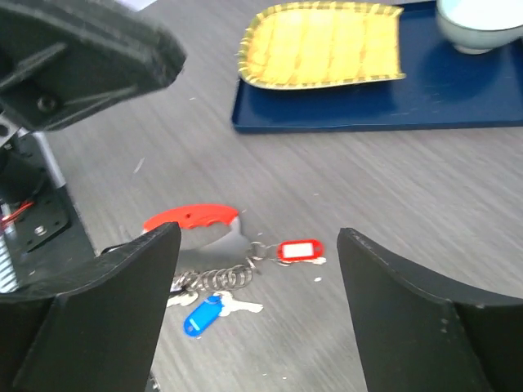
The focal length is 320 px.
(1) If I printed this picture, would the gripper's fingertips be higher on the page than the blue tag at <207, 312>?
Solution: yep
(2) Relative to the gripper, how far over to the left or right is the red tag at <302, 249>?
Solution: right by 0.045 metres
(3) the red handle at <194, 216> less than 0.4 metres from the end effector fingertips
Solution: yep
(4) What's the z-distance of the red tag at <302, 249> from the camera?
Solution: approx. 0.338 metres
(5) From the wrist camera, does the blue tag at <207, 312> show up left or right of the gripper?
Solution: left
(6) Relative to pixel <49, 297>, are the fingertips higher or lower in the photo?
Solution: higher
